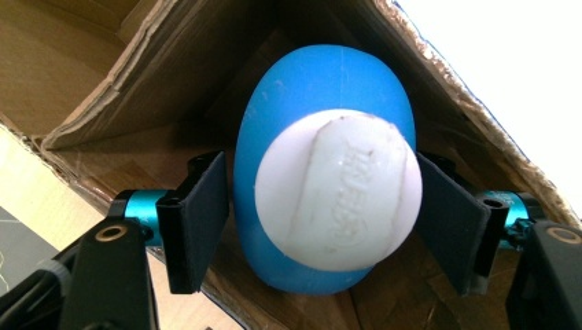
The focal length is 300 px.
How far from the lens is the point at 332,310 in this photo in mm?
150

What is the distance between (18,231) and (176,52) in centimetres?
135.0

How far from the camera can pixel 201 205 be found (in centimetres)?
7.8

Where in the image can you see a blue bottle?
(323,88)

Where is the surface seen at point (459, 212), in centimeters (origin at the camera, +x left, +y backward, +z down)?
(-4.4, -7.8, 1.2)

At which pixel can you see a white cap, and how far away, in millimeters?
(339, 189), 66 millimeters

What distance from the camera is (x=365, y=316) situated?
163 millimetres

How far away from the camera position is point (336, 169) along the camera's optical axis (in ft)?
0.215

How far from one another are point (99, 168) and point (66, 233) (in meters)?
0.265

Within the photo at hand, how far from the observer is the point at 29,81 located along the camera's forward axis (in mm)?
105

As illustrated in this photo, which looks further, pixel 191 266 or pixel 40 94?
pixel 40 94

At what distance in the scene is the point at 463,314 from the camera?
12.1 cm

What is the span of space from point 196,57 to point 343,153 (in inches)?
3.61

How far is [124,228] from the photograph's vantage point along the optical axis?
66 mm

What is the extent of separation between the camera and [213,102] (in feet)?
0.777

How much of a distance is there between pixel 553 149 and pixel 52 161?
0.327 metres

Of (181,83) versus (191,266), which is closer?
(191,266)

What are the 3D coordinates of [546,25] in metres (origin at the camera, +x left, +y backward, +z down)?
(-0.195, -0.226, -0.106)

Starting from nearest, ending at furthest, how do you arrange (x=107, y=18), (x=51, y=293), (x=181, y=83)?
(x=51, y=293)
(x=181, y=83)
(x=107, y=18)
